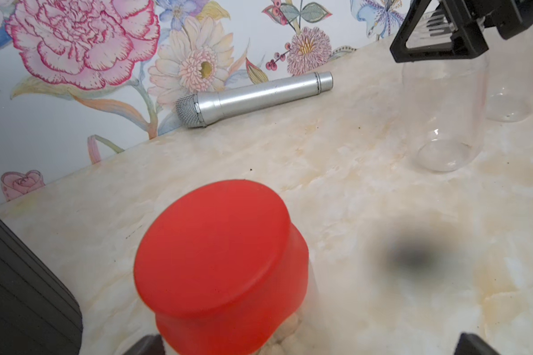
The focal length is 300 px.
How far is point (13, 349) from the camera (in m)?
0.193
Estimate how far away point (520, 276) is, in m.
0.225
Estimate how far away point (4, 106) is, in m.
0.352
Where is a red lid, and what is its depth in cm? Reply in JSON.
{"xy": [220, 272], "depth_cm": 11.2}
